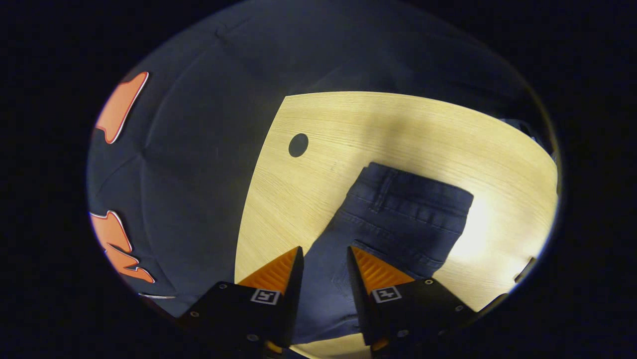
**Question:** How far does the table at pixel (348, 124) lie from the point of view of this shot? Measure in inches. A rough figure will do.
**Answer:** 10 inches

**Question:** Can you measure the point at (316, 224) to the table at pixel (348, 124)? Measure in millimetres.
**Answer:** 203 millimetres

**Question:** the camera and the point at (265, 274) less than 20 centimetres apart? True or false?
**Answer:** True

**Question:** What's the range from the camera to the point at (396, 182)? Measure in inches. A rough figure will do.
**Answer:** 8 inches

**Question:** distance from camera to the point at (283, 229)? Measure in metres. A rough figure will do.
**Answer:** 0.32 metres

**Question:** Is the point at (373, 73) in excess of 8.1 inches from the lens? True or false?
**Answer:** True

